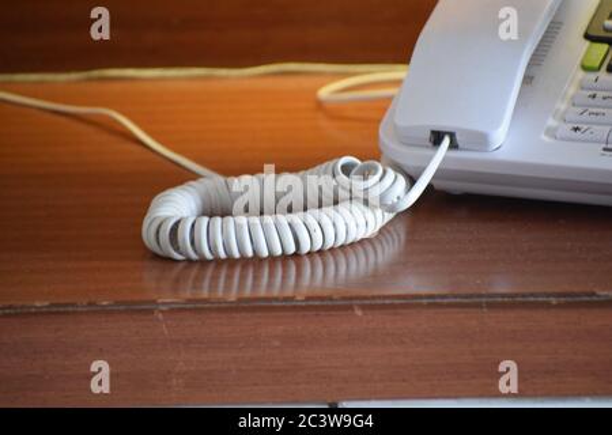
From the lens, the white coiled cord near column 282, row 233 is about 92.8 cm away.
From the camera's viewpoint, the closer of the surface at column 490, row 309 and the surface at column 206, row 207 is the surface at column 490, row 309.
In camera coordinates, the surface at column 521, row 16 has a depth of 101.2 cm.
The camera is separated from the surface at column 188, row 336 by 86.5 cm.
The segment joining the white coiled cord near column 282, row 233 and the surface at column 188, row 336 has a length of 9.4 cm.
